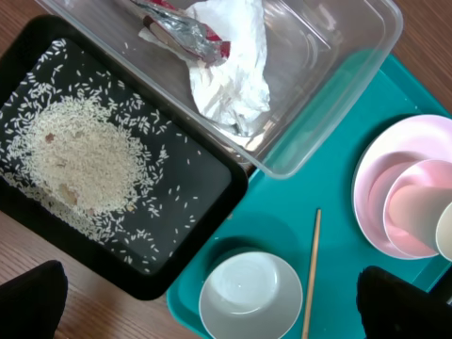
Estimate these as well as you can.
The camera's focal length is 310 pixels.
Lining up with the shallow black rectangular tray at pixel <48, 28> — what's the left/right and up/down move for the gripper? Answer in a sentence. To line the gripper up with the shallow black rectangular tray, it should move 0.172 m to the left and 0.066 m up.
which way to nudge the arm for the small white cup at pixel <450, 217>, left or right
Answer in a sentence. The small white cup at pixel <450, 217> is positioned to the gripper's right.
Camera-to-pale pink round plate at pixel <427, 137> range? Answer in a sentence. The pale pink round plate at pixel <427, 137> lies at roughly 0.387 m from the camera.
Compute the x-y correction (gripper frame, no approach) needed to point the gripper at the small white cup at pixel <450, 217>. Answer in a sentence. It's 0.246 m to the right and 0.109 m down in the gripper's frame.
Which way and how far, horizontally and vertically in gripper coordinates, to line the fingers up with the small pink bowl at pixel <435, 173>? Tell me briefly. Move 0.266 m to the right and 0.091 m down.
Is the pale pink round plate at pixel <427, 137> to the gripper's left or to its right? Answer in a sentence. To reach the pale pink round plate at pixel <427, 137>, the hand has to go right.
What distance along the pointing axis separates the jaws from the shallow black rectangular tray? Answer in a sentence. Only counting the approach direction, the shallow black rectangular tray is forward of the fingertip plane by 0.277 m.
